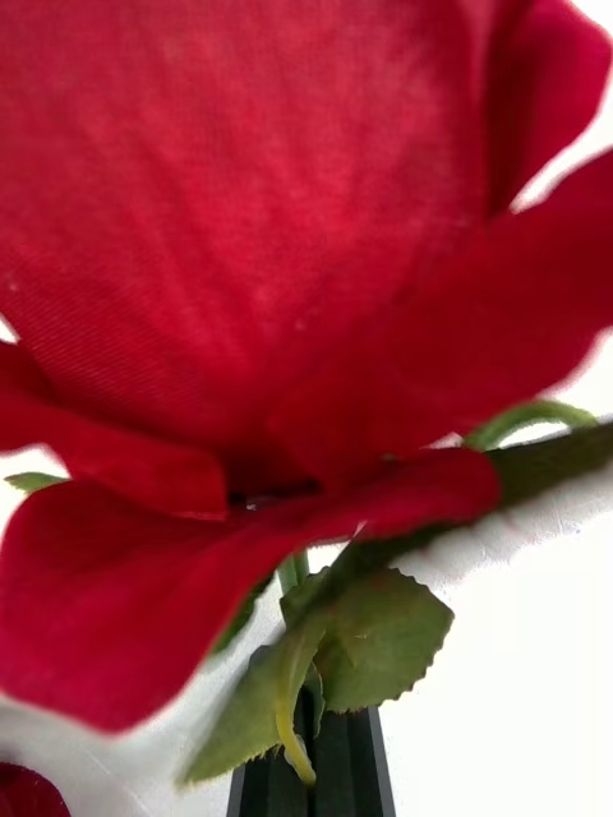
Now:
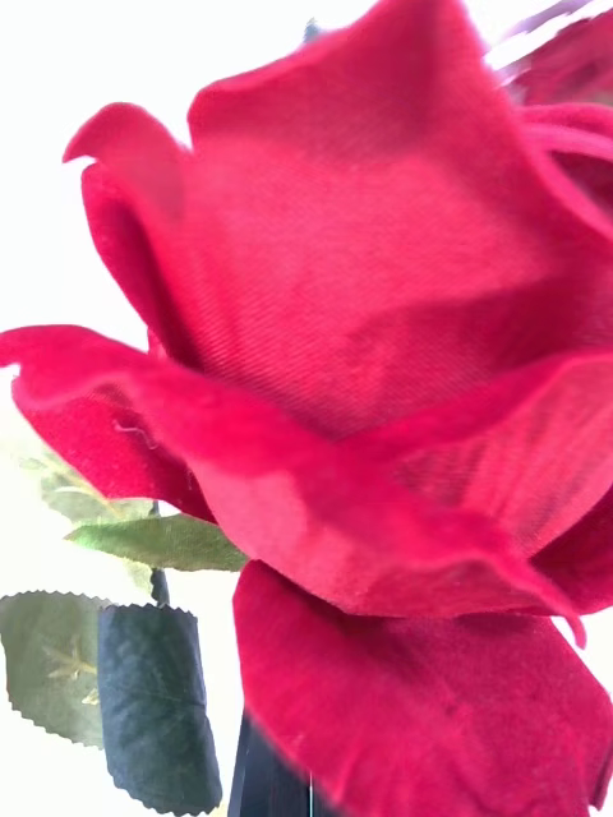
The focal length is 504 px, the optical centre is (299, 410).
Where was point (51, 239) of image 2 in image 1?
out of view
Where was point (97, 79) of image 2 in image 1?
out of view
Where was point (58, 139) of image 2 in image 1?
out of view
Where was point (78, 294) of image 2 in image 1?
out of view
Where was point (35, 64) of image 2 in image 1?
out of view
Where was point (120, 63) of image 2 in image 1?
out of view
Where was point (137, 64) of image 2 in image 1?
out of view
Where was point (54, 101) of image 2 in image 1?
out of view
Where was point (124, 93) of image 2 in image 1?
out of view
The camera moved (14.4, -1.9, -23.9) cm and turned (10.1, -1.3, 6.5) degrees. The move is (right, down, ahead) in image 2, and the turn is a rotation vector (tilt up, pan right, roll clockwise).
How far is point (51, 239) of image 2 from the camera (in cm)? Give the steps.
Match in image 1: out of view, so can't triangulate
Depth ≈ 33.1 cm
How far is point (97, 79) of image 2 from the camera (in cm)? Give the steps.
Match in image 1: out of view, so can't triangulate
Depth ≈ 32.9 cm
